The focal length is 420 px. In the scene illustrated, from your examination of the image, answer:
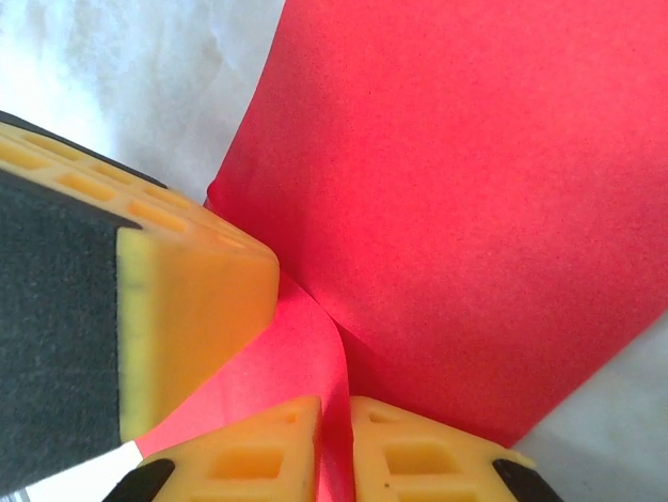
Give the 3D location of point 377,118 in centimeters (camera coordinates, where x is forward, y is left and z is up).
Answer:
(8.6, -0.9, 2.7)

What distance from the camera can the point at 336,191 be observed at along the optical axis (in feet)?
0.304

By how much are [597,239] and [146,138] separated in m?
0.128

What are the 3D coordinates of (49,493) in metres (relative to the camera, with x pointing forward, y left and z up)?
(0.197, 0.136, -0.116)

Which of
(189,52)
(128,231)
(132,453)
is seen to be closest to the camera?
(128,231)

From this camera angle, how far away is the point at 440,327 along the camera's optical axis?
0.263 ft

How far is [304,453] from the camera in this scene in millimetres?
65

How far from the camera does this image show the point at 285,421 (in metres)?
0.077

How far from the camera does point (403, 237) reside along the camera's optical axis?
84 millimetres

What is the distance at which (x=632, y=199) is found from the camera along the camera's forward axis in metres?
0.062

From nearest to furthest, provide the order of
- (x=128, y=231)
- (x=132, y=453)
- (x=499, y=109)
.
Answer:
1. (x=128, y=231)
2. (x=499, y=109)
3. (x=132, y=453)

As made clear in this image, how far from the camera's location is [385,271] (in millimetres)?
86

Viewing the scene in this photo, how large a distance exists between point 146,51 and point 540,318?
0.136 metres

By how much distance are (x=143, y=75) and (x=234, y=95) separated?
0.046 m

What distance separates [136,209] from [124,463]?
129 mm

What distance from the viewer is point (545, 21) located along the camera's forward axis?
6.8cm

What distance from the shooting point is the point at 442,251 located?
0.079 m

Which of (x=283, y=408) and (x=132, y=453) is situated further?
(x=132, y=453)

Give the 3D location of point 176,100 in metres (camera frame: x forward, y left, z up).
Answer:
(0.125, 0.047, 0.045)

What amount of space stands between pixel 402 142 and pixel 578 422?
2.28 inches

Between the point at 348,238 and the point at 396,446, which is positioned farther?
the point at 348,238

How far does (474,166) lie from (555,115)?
0.048ft

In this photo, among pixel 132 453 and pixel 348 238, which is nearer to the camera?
pixel 348 238
